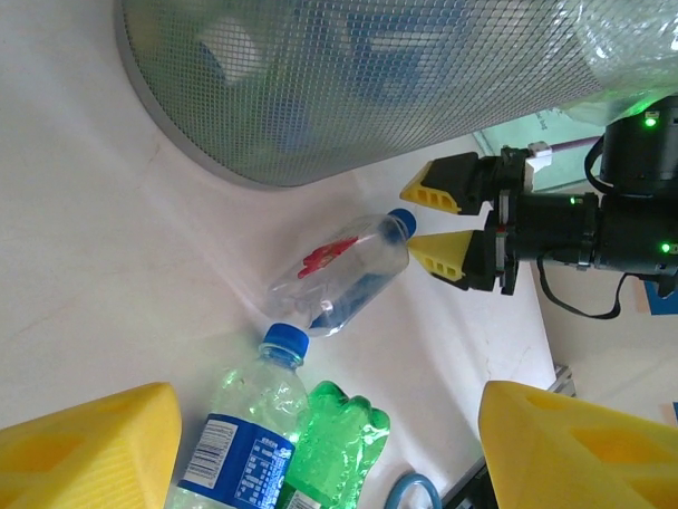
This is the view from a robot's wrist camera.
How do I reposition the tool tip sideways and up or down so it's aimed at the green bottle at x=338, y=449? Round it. right: 0 in, down: 6 in
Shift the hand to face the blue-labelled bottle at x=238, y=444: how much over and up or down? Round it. left: 2 in, down: 5 in
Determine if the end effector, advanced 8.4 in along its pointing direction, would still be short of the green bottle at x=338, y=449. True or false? false
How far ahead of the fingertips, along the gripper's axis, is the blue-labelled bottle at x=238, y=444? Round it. 4 in
